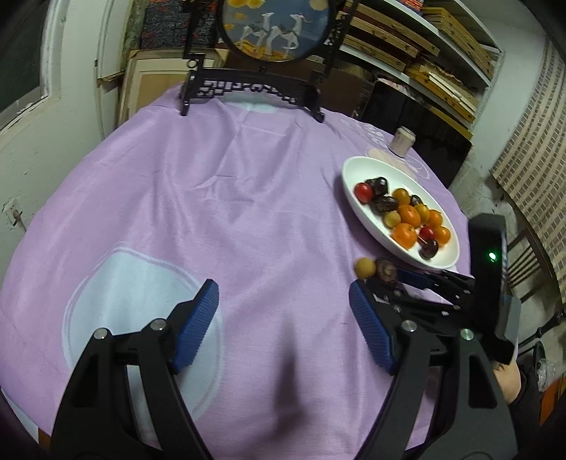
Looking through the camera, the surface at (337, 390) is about 0.137 metres away.
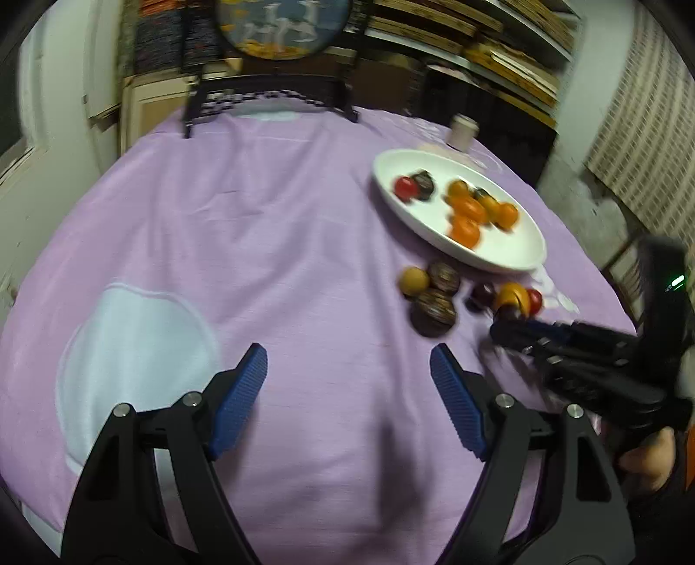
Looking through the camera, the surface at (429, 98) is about 1.020 metres away.
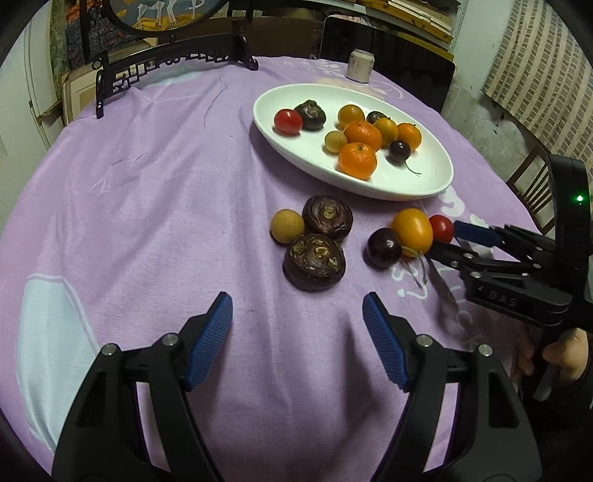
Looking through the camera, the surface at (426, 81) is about 1.052 metres away.
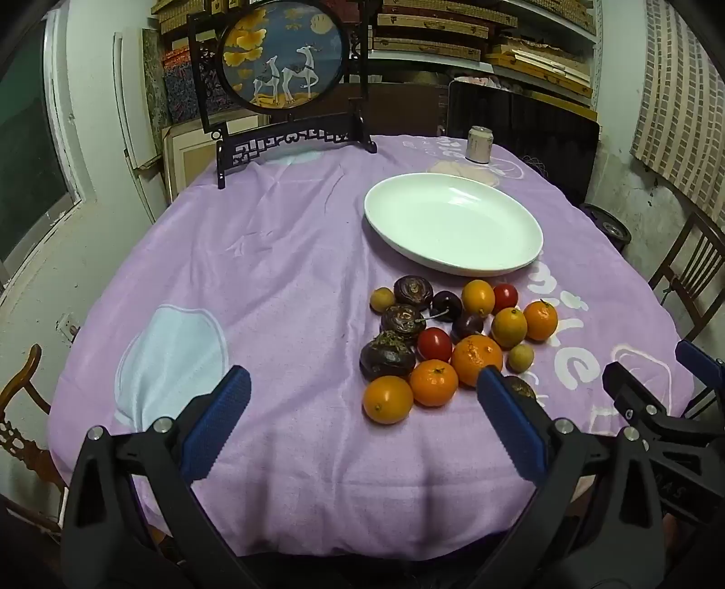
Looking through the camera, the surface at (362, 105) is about 0.603 metres away.
